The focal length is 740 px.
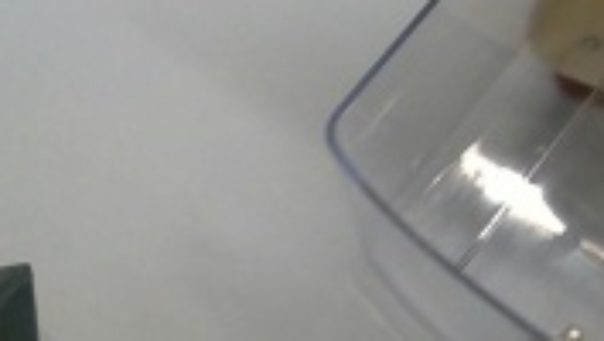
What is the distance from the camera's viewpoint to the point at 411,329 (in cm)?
18.0

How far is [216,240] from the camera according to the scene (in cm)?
19.8

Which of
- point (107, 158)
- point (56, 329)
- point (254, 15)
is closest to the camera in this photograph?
point (56, 329)

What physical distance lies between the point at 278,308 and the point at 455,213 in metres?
0.054

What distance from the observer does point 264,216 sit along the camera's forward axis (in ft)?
0.664

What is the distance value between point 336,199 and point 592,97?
7.8 centimetres

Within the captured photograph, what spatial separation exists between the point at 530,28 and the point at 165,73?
10.9 cm

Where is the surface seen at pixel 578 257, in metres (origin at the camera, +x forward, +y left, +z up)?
(0.189, -0.070, -0.022)

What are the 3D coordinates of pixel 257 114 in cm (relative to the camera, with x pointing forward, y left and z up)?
(22.6, 1.4, 1.6)

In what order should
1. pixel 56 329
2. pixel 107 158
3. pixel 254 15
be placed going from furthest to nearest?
pixel 254 15 → pixel 107 158 → pixel 56 329

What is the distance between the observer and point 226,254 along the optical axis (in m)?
0.195

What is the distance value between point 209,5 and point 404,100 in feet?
0.367

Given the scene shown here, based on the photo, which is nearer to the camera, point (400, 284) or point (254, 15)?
point (400, 284)

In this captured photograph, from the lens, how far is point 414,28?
14.4 cm

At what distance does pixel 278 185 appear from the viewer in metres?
0.209

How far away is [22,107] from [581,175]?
16.6 centimetres

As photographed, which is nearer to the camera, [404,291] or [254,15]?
[404,291]

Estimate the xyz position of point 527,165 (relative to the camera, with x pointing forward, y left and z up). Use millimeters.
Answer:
(206, -61, 1)

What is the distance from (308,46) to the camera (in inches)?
9.56

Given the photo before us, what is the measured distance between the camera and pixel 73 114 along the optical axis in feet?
0.751

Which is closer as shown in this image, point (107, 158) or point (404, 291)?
point (404, 291)

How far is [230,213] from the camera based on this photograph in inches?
8.01

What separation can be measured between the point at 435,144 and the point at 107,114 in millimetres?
99
